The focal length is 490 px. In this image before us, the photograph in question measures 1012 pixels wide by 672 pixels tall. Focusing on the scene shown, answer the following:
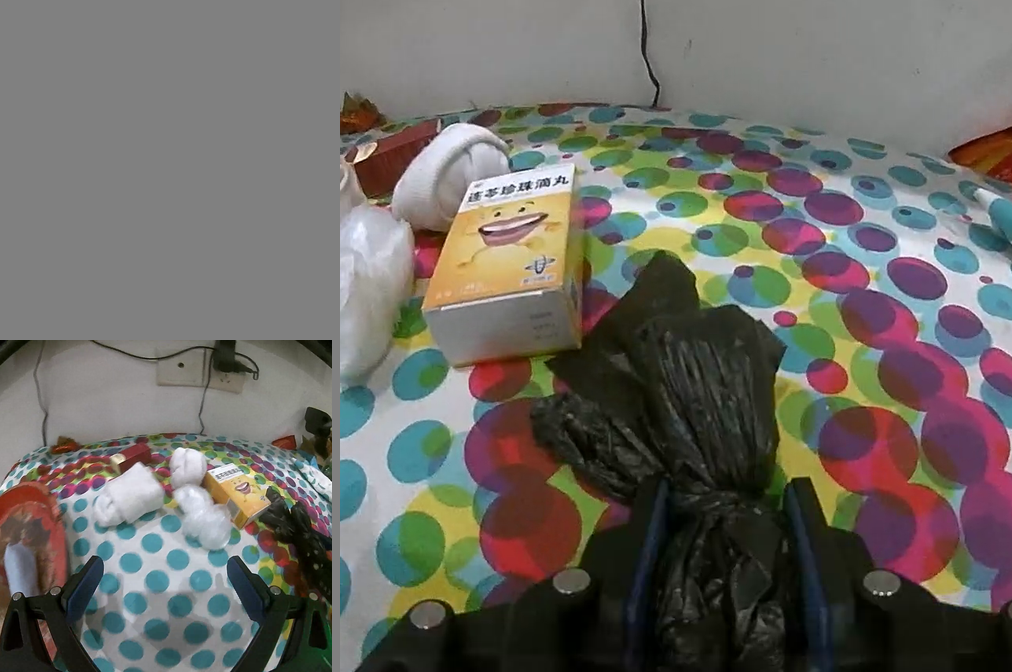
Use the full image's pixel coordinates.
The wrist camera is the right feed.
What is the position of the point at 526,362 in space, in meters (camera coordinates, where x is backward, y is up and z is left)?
(-0.168, -0.009, 0.054)

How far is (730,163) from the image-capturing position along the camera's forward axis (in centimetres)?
26.2

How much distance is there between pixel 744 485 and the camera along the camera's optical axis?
0.104 meters

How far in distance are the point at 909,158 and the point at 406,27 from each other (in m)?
0.420

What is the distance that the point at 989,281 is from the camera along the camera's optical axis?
191mm

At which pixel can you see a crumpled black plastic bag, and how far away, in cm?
(686,385), 11.6 cm

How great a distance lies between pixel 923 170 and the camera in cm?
26.4

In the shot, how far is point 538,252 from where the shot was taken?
161 millimetres

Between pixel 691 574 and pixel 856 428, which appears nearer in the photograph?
pixel 691 574

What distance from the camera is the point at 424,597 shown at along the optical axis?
0.110 m

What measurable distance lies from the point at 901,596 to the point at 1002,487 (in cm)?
9.0

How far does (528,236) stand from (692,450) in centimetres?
10.3

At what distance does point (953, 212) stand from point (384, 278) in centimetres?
28.1

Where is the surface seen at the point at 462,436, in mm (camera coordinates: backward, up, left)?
(-147, -32, 71)

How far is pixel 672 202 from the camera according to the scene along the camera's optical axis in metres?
0.235

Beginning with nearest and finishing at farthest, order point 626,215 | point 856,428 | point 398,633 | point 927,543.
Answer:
point 398,633 < point 927,543 < point 856,428 < point 626,215

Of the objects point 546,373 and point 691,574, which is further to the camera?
point 546,373

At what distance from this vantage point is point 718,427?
11.0 centimetres
